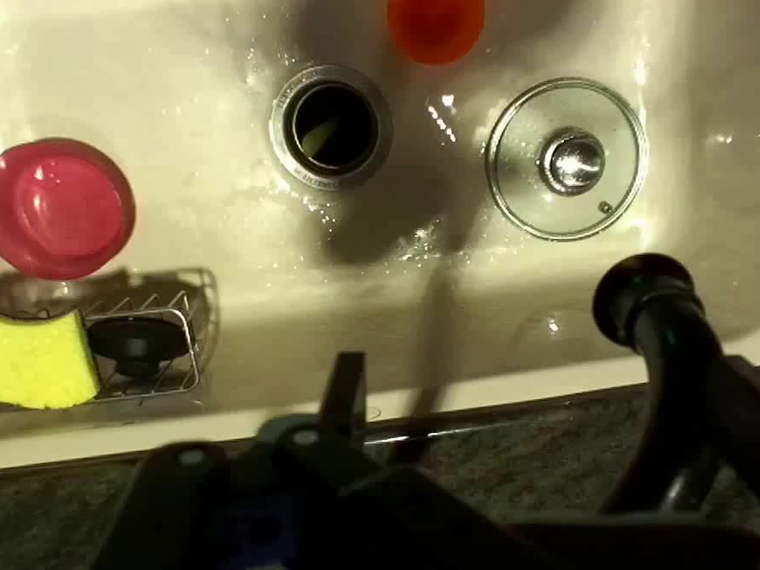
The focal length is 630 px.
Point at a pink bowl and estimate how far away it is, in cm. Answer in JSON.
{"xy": [57, 207], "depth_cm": 58.6}
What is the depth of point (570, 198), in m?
0.611
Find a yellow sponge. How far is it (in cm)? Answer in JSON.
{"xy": [4, 357], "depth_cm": 46.2}
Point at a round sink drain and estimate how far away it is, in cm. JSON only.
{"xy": [282, 129], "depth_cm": 59.1}
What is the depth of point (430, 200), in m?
0.618
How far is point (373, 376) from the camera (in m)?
0.529
